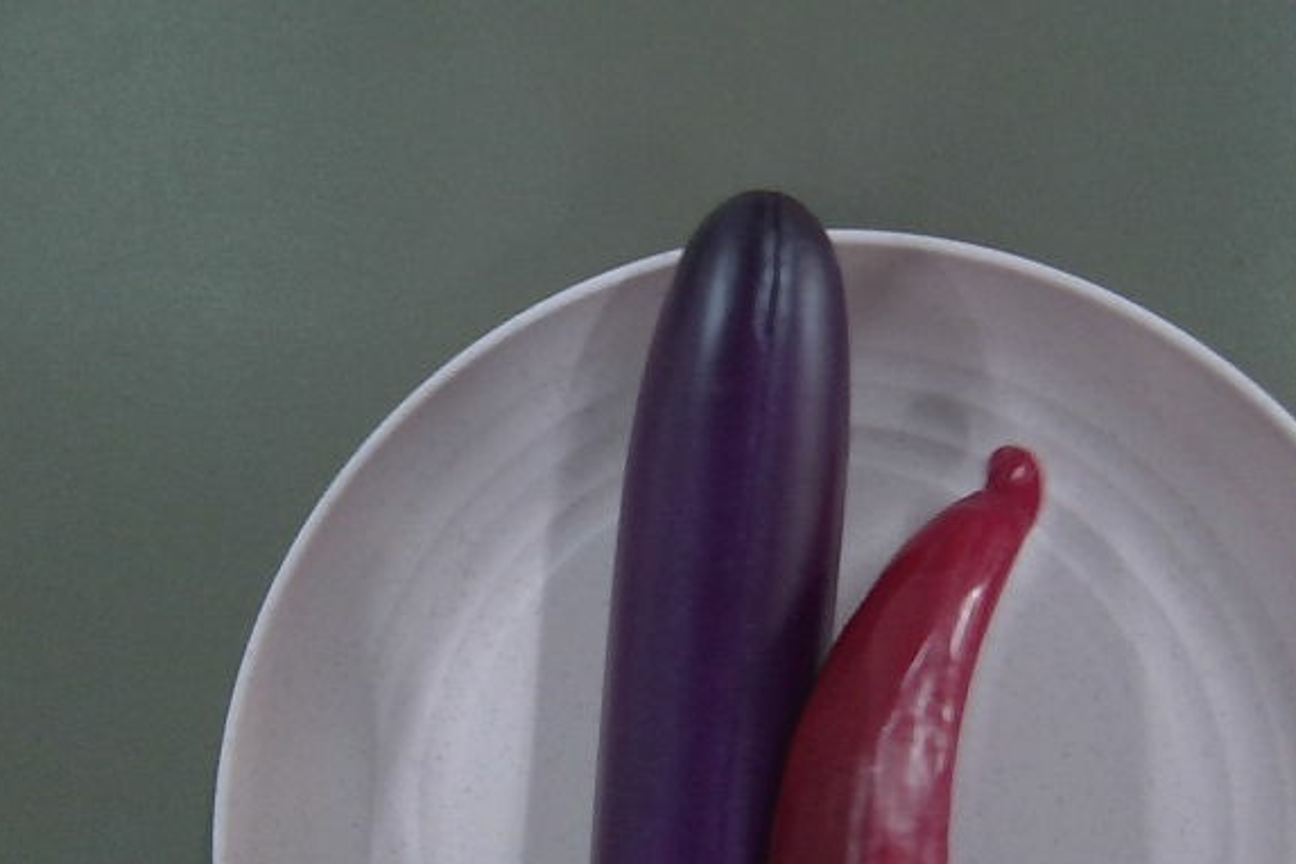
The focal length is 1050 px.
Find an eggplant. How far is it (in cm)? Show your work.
Pixel: (731, 510)
Endpoints: (610, 632), (821, 653)
Span in the image = √((821 − 610)² + (653 − 632)²) = 212 px
True span ≈ 3.7 cm
Distance = focal length × true span ÷ span in the image = 1050 × 3.7 ÷ 212 = 18.3 cm
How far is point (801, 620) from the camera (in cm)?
18.0
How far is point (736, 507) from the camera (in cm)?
17.7
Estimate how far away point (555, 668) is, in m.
0.219
